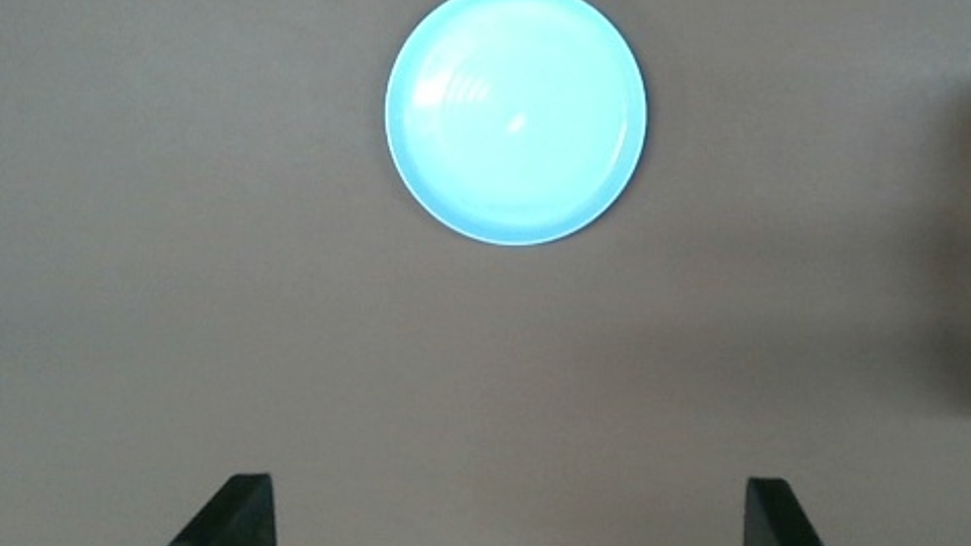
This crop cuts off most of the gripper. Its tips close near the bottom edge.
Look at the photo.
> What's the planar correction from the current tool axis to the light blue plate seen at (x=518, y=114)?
left by 20 millimeters, up by 102 millimeters
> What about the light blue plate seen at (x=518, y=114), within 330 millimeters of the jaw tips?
no
